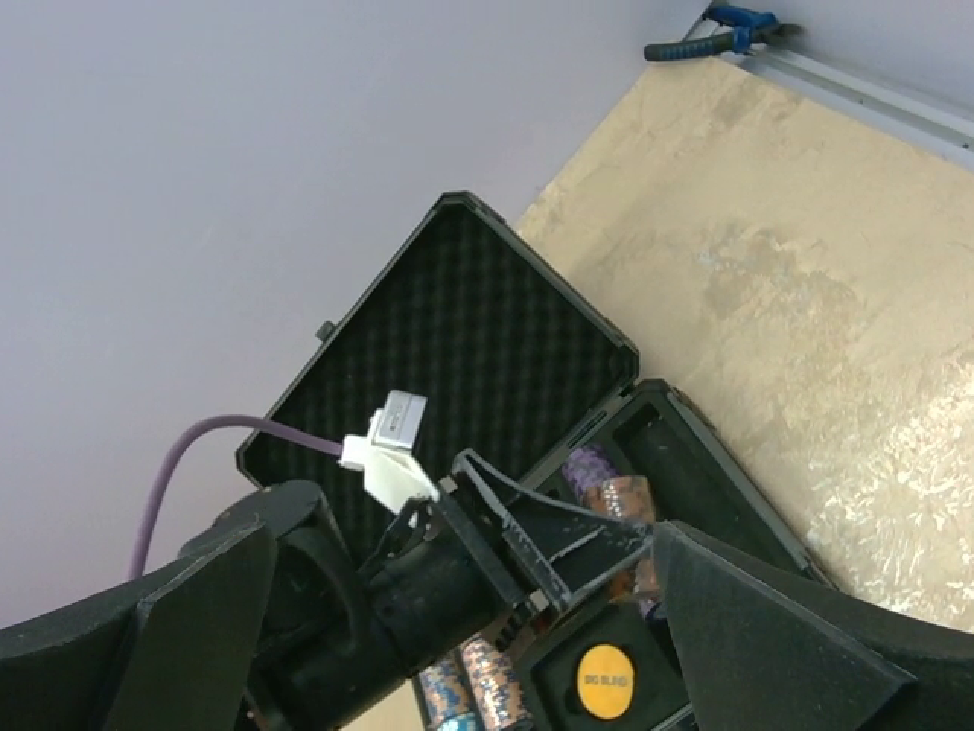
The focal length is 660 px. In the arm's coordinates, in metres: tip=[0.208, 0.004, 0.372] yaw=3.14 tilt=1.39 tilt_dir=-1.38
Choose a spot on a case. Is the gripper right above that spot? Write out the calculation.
Case: at (472, 331)
Spot straight below the gripper: (936, 687)
Offset right in the image ≈ -0.215 m
Offset up in the image ≈ 0.286 m
Image right, in the arm's axes = (cos(yaw), sin(yaw)) = (cos(3.14), sin(3.14)) = (-1.000, 0.002)
Image up, in the arm's axes = (-sin(yaw), cos(yaw)) = (-0.002, -1.000)
Move = offset right × image right + offset up × image up = -0.215 × (-1.000, 0.002) + 0.286 × (-0.002, -1.000) = (0.214, -0.286) m
Goal = tip + move = (0.208, 0.004) + (0.214, -0.286) = (0.422, -0.282) m
Distance to move = √(0.214² + (-0.286)²) = 0.357 m
Lined up (within 0.02 m)? 0.357 ≥ 0.02, so no
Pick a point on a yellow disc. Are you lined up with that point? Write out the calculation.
Yellow disc: at (606, 673)
Spot straight below the gripper: (936, 687)
Offset right in the image ≈ -0.191 m
Offset up in the image ≈ 0.026 m
Image right, in the arm's axes = (cos(yaw), sin(yaw)) = (cos(3.14), sin(3.14)) = (-1.000, 0.002)
Image up, in the arm's axes = (-sin(yaw), cos(yaw)) = (-0.002, -1.000)
Move = offset right × image right + offset up × image up = -0.191 × (-1.000, 0.002) + 0.026 × (-0.002, -1.000) = (0.191, -0.026) m
Goal = tip + move = (0.208, 0.004) + (0.191, -0.026) = (0.399, -0.022) m
Distance to move = √(0.191² + (-0.026)²) = 0.193 m
Lined up (within 0.02 m)? 0.193 ≥ 0.02, so no
